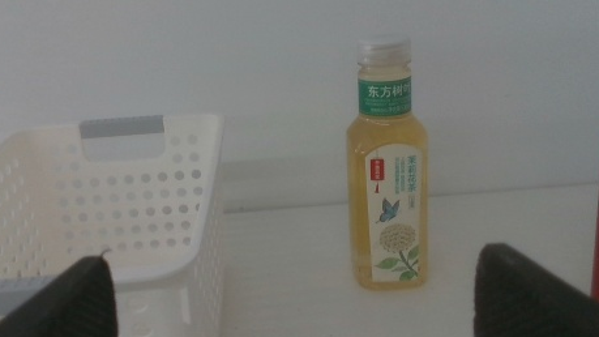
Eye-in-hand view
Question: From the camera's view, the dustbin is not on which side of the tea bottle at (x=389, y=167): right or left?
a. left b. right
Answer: b. right

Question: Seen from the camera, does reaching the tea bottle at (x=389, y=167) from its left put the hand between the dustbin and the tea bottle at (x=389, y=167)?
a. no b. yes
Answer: b. yes

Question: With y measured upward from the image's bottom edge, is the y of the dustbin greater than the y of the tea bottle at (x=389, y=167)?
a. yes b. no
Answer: b. no

